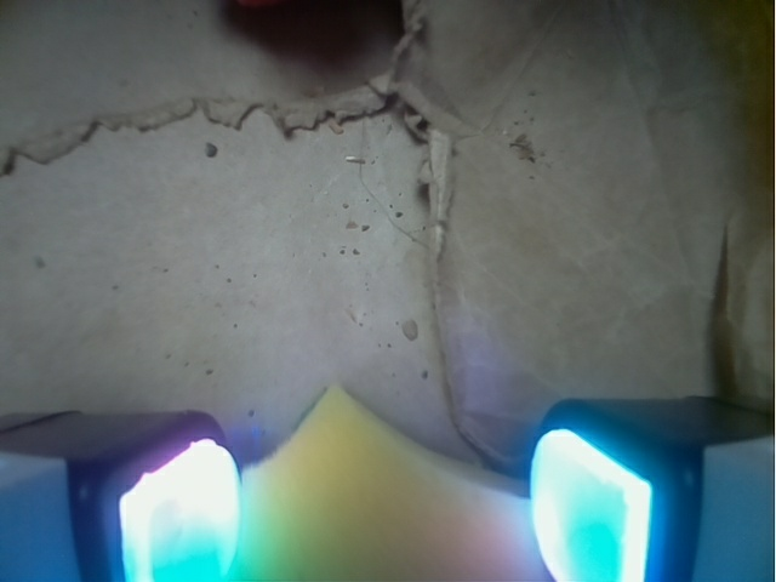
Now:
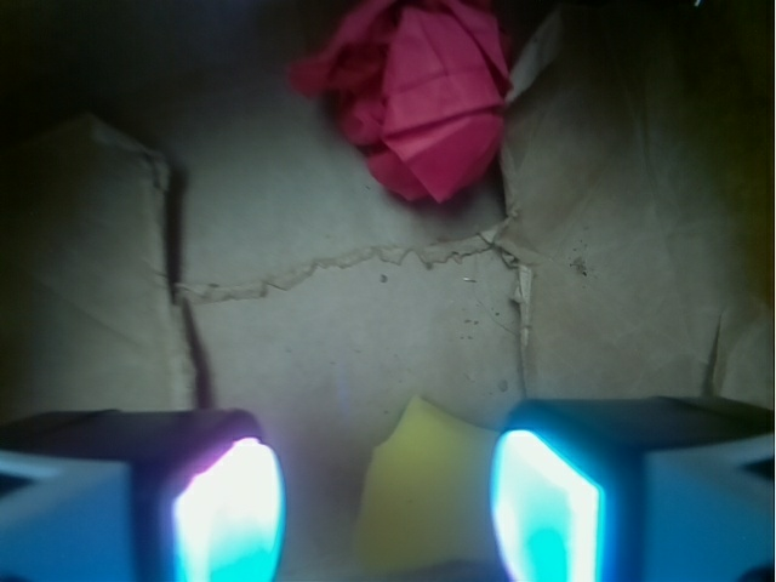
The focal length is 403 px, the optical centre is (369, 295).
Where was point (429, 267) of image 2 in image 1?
[289, 136]
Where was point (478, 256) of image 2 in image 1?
[368, 122]
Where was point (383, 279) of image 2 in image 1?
[211, 151]
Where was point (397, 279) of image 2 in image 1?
[233, 152]
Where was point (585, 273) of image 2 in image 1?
[532, 159]
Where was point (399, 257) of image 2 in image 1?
[238, 117]
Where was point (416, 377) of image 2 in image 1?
[263, 316]
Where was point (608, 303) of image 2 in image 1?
[567, 204]
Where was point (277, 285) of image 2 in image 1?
[31, 155]
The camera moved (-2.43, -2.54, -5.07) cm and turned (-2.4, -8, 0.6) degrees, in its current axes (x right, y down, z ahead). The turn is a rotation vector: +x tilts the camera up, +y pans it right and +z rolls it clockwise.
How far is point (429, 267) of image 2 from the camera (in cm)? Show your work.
In image 1: (289, 136)
Lens distortion: small
Corrected for the turn = (289, 136) rotated by (2.4, 8, -0.6) degrees = (344, 120)
Parallax in y = 120 - 267 = -147 px
Pixels from centre = 120 - 295 = -175 px
Depth = (focal length × move down - pixels from centre × move ahead) / parallax = (403 × (-2.54) - (-175) × (-5.07)) / (-147) = (-1023.62 - 887.25) / (-147) = -1910.87 / (-147) = 13.0 cm
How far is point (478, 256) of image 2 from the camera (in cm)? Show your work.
In image 1: (368, 122)
Lens distortion: small
Corrected for the turn = (368, 122) rotated by (2.4, 8, -0.6) degrees = (423, 100)
Parallax in y = 100 - 256 = -156 px
Pixels from centre = 100 - 295 = -195 px
Depth = (focal length × move down - pixels from centre × move ahead) / parallax = (403 × (-2.54) - (-195) × (-5.07)) / (-156) = (-1023.62 - 988.65) / (-156) = -2012.27 / (-156) = 12.9 cm
